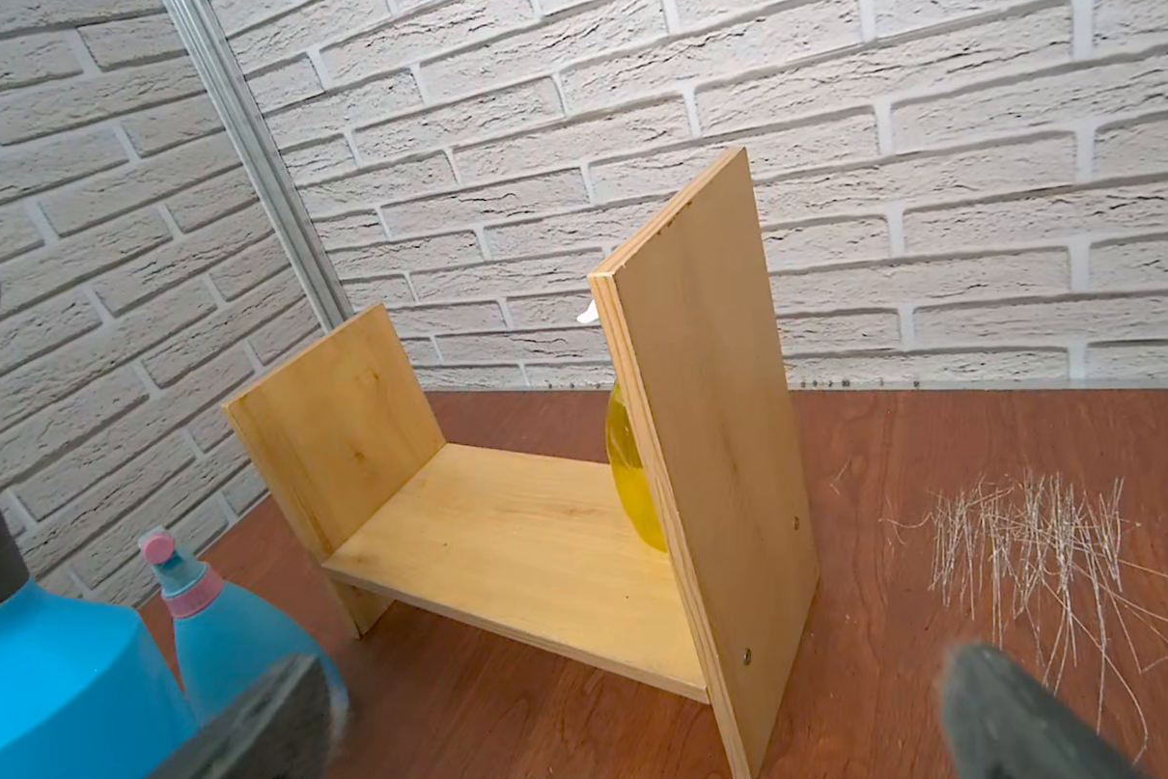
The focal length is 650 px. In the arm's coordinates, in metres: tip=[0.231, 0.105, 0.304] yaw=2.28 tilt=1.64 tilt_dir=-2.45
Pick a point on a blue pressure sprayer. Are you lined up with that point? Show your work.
Blue pressure sprayer: at (0, 710)
Spot straight below the gripper: below the image
Offset right in the image: about -0.258 m
Offset up in the image: about 0.094 m
Image right, in the arm's axes = (cos(yaw), sin(yaw)) = (cos(2.28), sin(2.28)) = (-0.651, 0.759)
Image up, in the arm's axes = (-sin(yaw), cos(yaw)) = (-0.759, -0.651)
Move = offset right * image right + offset up * image up = -0.258 * (-0.651, 0.759) + 0.094 * (-0.759, -0.651) = (0.097, -0.257) m
Target = tip + move = (0.231, 0.105) + (0.097, -0.257) = (0.328, -0.152) m
Distance to move = sqrt(0.097^2 + (-0.257)^2) = 0.275 m
Lined up (within 0.02 m)? 0.275 >= 0.02, so no
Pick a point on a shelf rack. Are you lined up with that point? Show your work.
Shelf rack: at (510, 542)
Spot straight below the gripper: below the image
Offset right in the image: about -0.170 m
Offset up in the image: about 0.322 m
Image right, in the arm's axes = (cos(yaw), sin(yaw)) = (cos(2.28), sin(2.28)) = (-0.651, 0.759)
Image up, in the arm's axes = (-sin(yaw), cos(yaw)) = (-0.759, -0.651)
Move = offset right * image right + offset up * image up = -0.170 * (-0.651, 0.759) + 0.322 * (-0.759, -0.651) = (-0.134, -0.339) m
Target = tip + move = (0.231, 0.105) + (-0.134, -0.339) = (0.097, -0.234) m
Distance to move = sqrt((-0.134)^2 + (-0.339)^2) = 0.365 m
Lined up (within 0.02 m)? 0.365 >= 0.02, so no
